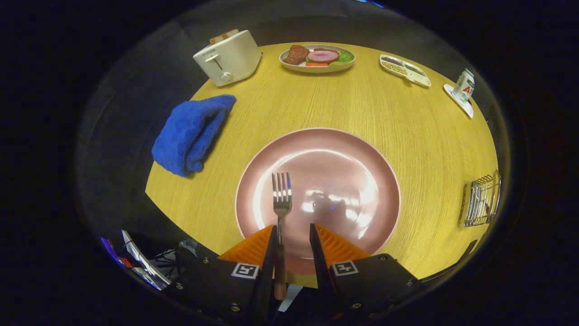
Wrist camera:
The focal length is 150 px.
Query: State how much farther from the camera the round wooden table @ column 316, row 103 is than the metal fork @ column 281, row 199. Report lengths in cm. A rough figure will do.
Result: 6
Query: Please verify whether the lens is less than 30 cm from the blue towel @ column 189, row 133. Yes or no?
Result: Yes
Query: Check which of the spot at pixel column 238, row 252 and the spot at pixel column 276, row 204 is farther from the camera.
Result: spot at pixel column 276, row 204
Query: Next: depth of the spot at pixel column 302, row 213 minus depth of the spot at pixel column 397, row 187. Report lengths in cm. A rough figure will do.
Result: 3
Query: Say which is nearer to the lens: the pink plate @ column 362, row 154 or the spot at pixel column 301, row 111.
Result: pink plate @ column 362, row 154
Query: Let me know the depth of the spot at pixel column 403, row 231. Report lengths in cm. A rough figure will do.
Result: 13
